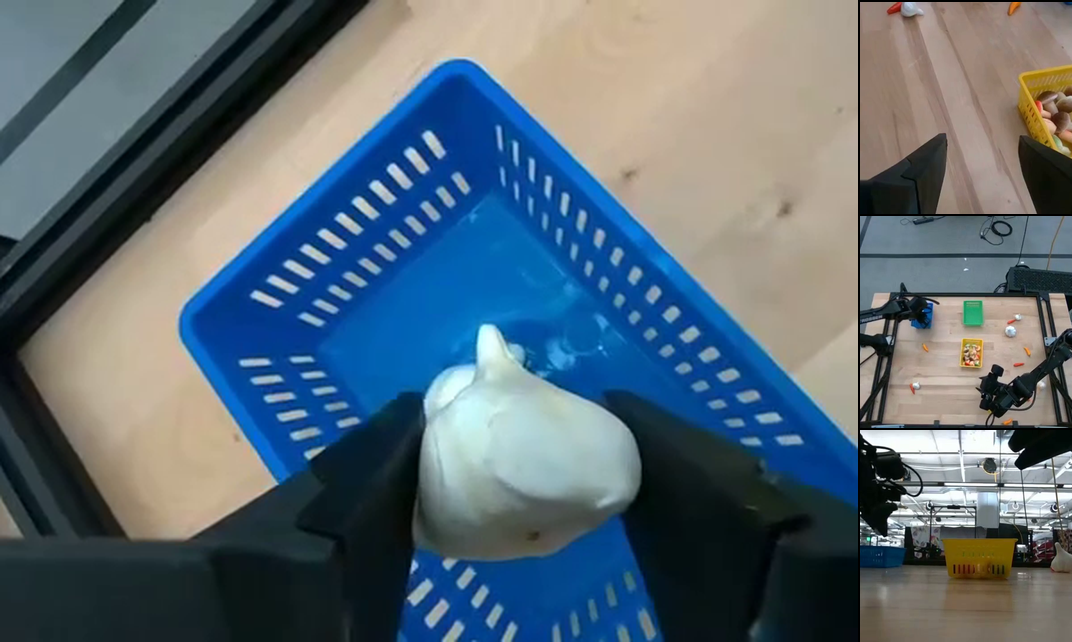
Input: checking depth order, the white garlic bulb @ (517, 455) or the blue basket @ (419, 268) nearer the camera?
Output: white garlic bulb
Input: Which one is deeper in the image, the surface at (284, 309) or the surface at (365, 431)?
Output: surface at (284, 309)
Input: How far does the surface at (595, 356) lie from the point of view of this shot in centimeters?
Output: 19.0
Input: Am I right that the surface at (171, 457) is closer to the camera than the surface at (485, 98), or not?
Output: No.
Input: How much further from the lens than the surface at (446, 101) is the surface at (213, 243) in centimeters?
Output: 7.7
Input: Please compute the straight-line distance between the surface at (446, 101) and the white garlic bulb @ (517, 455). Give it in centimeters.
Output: 11.5
